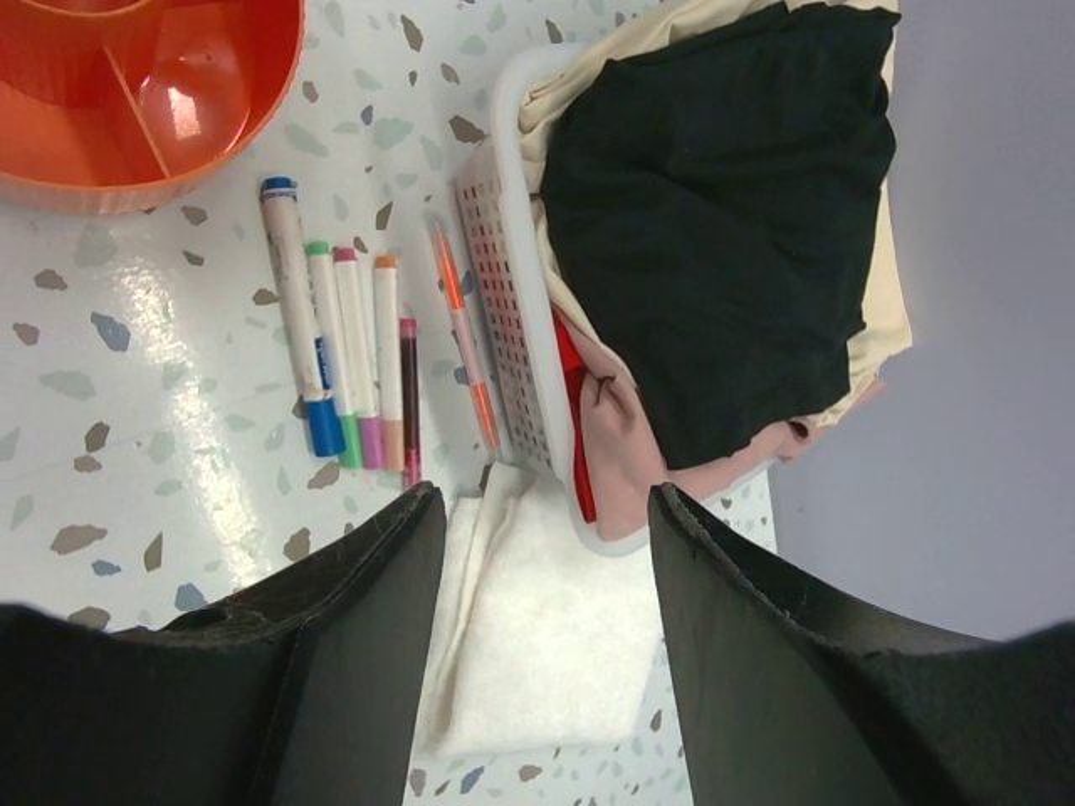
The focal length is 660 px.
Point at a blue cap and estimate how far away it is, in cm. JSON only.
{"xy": [326, 432], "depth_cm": 35.1}
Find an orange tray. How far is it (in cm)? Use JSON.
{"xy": [79, 143], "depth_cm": 26.5}
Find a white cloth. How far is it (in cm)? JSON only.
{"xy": [546, 625], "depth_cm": 44.2}
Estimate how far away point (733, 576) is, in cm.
9.0
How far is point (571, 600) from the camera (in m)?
0.454
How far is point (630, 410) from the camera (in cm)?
31.7
